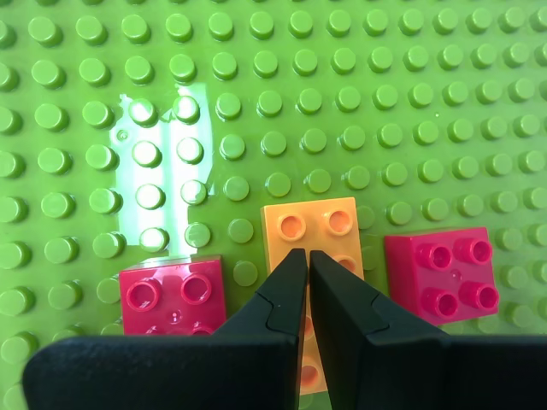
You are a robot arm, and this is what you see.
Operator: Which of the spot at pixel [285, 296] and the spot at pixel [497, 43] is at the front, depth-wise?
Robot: The spot at pixel [285, 296]
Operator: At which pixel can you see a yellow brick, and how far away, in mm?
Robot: [312, 224], 111 mm
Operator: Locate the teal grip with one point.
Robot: I can't tell, because I don't see any teal grip.
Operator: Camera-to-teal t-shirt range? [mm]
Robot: I can't find the teal t-shirt in this picture.
